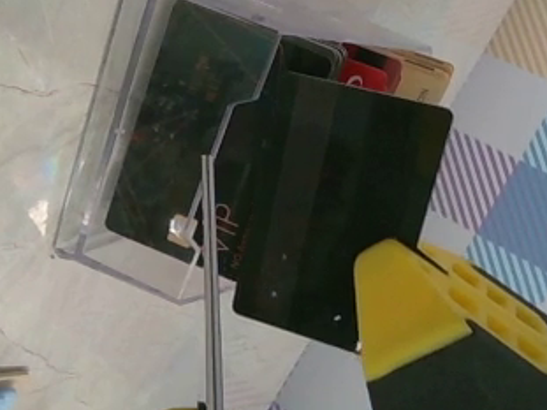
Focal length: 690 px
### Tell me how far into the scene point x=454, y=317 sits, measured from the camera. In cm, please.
Approx. 19.3 cm

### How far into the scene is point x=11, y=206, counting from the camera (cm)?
Approx. 21.0 cm

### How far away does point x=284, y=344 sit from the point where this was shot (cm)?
Approx. 60.0 cm

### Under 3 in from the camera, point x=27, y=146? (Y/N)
N

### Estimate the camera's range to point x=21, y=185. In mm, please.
Approx. 209 mm

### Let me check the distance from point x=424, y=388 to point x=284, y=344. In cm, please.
Approx. 40.8 cm

